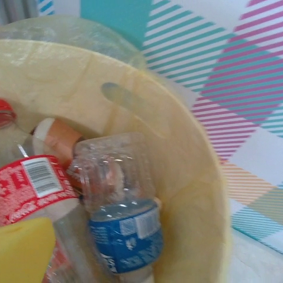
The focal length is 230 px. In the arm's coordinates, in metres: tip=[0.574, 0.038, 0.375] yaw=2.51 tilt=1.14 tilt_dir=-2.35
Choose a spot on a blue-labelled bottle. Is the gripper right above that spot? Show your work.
Blue-labelled bottle: at (121, 218)
Where the gripper would land: (119, 278)
Error right in the picture ≈ -0.007 m
Error up in the picture ≈ 0.042 m
Picture right, in the arm's axes = (cos(yaw), sin(yaw)) = (cos(2.51), sin(2.51)) = (-0.807, 0.590)
Picture up, in the arm's axes = (-sin(yaw), cos(yaw)) = (-0.590, -0.807)
Move = error right × picture right + error up × picture up = -0.007 × (-0.807, 0.590) + 0.042 × (-0.590, -0.807) = (-0.019, -0.038) m
New position = tip + move = (0.574, 0.038) + (-0.019, -0.038) = (0.555, 0.000) m
Distance to move = √((-0.019)² + (-0.038)²) = 0.042 m
Lined up (within 0.02 m)? 0.042 ≥ 0.02, so no
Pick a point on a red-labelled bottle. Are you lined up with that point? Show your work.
Red-labelled bottle: at (26, 185)
Where the gripper would land: (119, 278)
Error right in the picture ≈ -0.084 m
Error up in the picture ≈ 0.055 m
Picture right, in the arm's axes = (cos(yaw), sin(yaw)) = (cos(2.51), sin(2.51)) = (-0.807, 0.590)
Picture up, in the arm's axes = (-sin(yaw), cos(yaw)) = (-0.590, -0.807)
Move = error right × picture right + error up × picture up = -0.084 × (-0.807, 0.590) + 0.055 × (-0.590, -0.807) = (0.035, -0.094) m
New position = tip + move = (0.574, 0.038) + (0.035, -0.094) = (0.609, -0.056) m
Distance to move = √(0.035² + (-0.094)²) = 0.100 m
Lined up (within 0.02 m)? 0.100 ≥ 0.02, so no
